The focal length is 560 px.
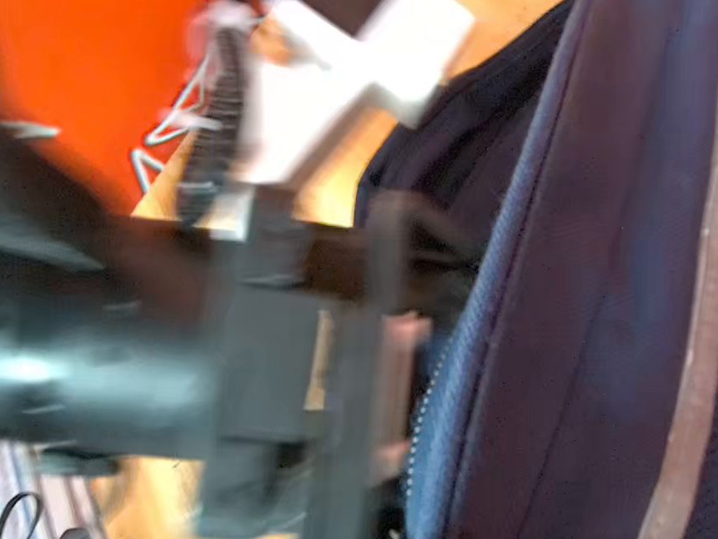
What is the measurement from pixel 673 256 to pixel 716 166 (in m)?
0.030

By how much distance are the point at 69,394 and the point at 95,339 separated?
0.040ft

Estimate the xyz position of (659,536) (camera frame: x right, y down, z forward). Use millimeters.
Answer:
(69, 57, 122)

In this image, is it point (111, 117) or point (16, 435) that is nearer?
point (16, 435)

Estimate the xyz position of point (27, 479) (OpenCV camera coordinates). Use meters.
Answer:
(-0.262, 0.157, 0.501)

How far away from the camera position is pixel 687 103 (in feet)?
0.480

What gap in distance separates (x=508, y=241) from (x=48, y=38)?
0.471 m

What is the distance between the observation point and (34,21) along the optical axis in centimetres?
45.4

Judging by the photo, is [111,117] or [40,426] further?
[111,117]

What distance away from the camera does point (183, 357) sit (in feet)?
0.433

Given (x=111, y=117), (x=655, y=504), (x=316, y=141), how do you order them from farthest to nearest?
(x=111, y=117) > (x=316, y=141) > (x=655, y=504)

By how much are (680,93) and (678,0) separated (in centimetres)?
3.0

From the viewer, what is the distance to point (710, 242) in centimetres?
13.6

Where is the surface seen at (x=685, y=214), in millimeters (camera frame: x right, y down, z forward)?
(87, -14, 138)

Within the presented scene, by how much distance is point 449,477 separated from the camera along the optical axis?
0.090 metres

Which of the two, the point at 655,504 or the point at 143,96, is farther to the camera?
the point at 143,96

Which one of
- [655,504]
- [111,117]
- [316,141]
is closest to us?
[655,504]

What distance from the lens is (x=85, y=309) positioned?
13.5 centimetres

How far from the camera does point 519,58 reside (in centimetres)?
24.6

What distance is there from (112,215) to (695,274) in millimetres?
147

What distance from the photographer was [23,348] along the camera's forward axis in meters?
0.132

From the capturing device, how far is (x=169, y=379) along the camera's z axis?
5.18 inches
